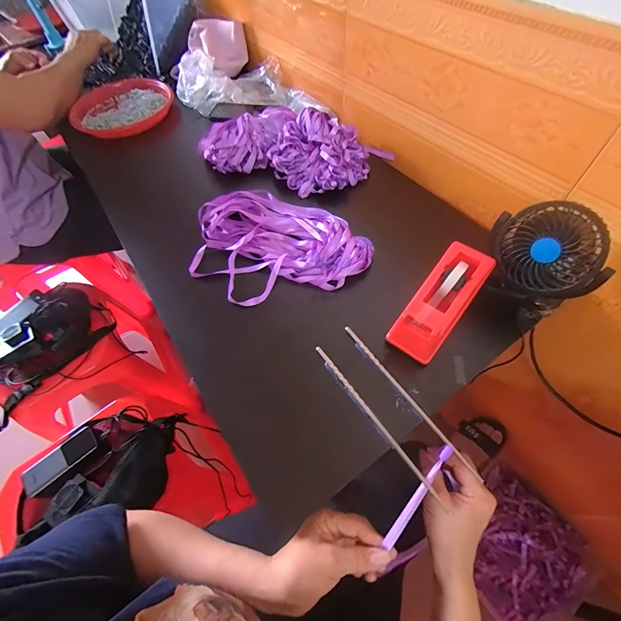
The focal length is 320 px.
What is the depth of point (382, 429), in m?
0.369
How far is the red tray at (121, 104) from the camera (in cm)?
78.7
